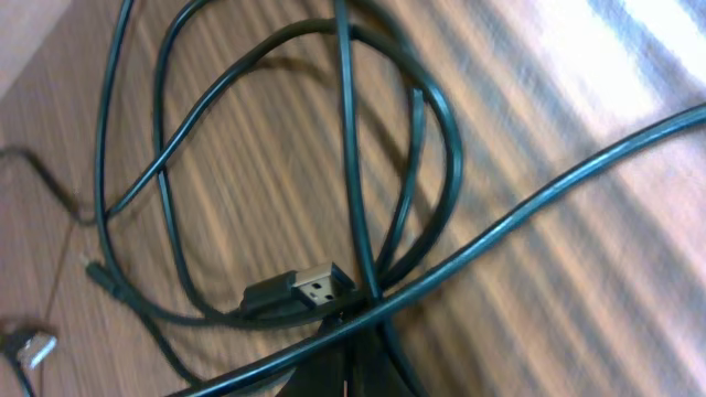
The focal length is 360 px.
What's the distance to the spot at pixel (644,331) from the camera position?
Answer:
roughly 7.2 cm
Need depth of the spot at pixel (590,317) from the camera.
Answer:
roughly 7.6 cm
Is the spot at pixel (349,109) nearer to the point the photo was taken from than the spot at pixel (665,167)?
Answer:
no
